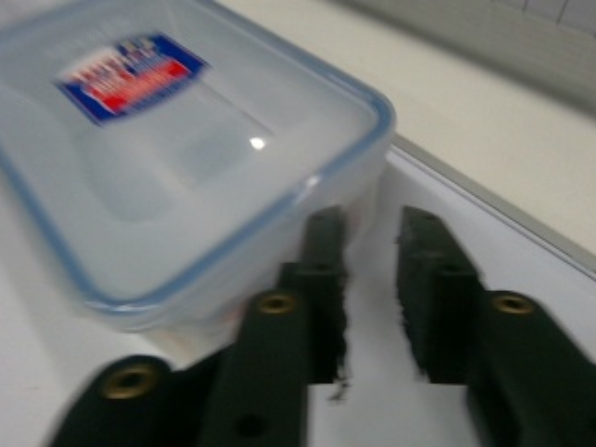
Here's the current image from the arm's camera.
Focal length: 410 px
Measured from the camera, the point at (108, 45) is 19.8 centimetres away.
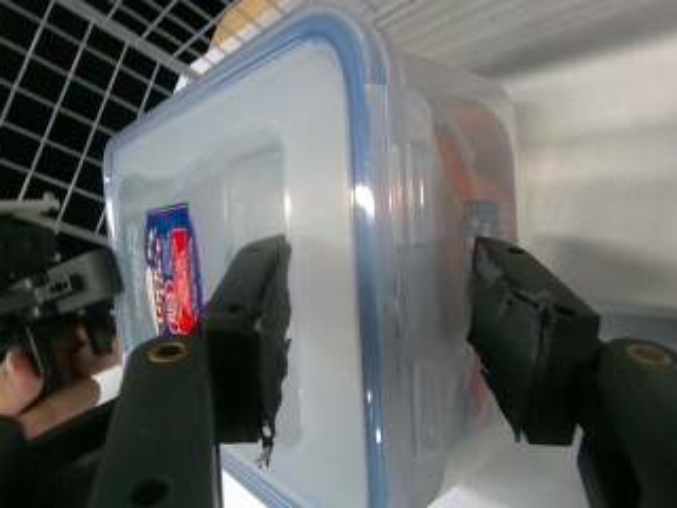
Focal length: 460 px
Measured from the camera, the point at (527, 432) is 7.6 centimetres away.
